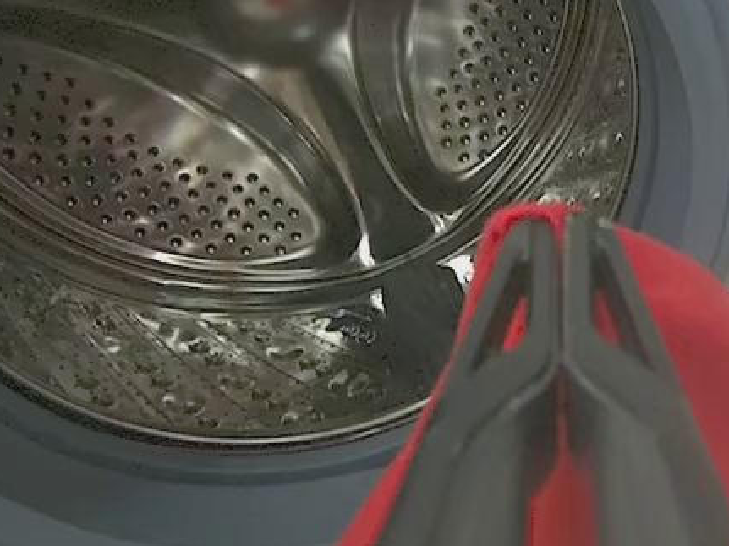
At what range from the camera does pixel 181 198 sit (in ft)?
2.38

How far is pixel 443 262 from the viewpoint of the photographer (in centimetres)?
71.9

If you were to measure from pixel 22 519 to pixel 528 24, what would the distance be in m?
0.51

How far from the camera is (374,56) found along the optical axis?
672mm

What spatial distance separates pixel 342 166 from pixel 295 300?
122mm

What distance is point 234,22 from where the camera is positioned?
64.1 centimetres

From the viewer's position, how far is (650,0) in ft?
0.88

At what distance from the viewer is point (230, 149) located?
2.302 ft

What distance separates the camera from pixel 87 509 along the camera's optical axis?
0.37 meters

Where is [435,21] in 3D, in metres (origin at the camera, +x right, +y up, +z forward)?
(0.055, 0.204, 0.670)

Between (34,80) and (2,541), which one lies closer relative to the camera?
(2,541)

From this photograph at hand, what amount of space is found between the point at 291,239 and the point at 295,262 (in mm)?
23

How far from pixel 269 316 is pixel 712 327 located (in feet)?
2.10

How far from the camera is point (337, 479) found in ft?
1.41

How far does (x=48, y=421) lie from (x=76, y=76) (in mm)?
329

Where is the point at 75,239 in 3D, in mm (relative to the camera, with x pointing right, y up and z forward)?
(-219, 29, 724)

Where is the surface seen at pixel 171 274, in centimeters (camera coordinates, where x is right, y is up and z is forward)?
(-15.3, 0.1, 74.8)

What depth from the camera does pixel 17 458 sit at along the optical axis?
37.7cm

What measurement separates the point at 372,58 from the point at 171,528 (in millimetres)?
408
